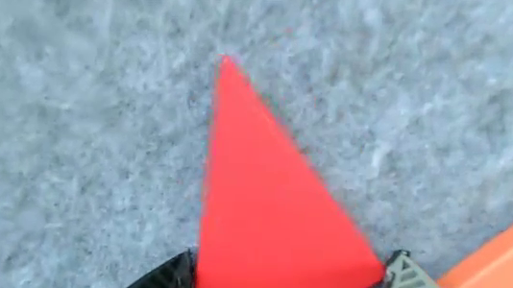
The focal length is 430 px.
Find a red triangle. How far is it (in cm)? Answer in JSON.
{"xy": [283, 258], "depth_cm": 11.1}
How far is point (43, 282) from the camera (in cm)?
12.5
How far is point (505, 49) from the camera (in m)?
0.093
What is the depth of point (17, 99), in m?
0.105
